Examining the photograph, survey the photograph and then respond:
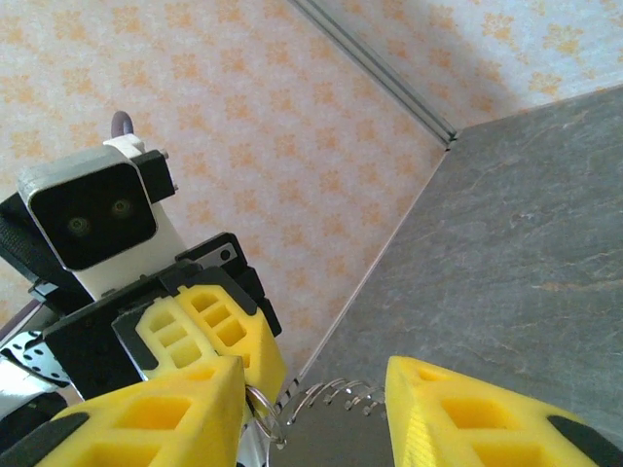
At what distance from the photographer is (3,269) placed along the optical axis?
67.3 centimetres

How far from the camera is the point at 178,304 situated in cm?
16.5

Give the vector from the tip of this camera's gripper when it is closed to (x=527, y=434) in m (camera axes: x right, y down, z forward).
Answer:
(0.033, -0.003, -0.035)

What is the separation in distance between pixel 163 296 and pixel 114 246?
3.1 centimetres

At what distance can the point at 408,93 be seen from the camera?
0.841 metres

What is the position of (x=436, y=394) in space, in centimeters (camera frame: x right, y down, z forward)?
(2.3, 3.1, 7.0)

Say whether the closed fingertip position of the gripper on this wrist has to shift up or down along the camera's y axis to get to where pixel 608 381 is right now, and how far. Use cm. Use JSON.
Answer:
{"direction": "down", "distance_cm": 9.6}

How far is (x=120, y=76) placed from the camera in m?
0.697

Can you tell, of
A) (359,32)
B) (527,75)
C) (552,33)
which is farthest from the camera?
(359,32)

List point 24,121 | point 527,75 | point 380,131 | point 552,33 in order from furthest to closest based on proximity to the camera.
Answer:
point 380,131 → point 24,121 → point 527,75 → point 552,33

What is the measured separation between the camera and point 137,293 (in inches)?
6.97

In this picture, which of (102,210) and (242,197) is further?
(242,197)

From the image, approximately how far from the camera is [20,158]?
664mm

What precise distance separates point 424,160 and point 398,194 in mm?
105

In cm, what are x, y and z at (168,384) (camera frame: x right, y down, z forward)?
(-2.9, 3.0, 7.4)

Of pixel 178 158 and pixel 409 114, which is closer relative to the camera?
pixel 178 158

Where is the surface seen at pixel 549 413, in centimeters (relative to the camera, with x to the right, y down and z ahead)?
(4.0, 3.1, 6.4)

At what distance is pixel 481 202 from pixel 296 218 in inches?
14.67

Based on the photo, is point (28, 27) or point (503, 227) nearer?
point (503, 227)

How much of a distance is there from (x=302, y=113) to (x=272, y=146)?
9.6 centimetres

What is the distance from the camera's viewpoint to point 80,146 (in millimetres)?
689

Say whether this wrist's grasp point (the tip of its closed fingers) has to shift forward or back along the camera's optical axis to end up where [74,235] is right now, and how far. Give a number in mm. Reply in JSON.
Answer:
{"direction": "forward", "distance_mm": 62}

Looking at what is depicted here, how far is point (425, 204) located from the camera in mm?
759

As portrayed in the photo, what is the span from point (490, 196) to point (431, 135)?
1.091 feet

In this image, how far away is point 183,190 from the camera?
0.749 meters

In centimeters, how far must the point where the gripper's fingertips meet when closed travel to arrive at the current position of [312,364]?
69.6

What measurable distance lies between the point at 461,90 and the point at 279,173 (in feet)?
1.312
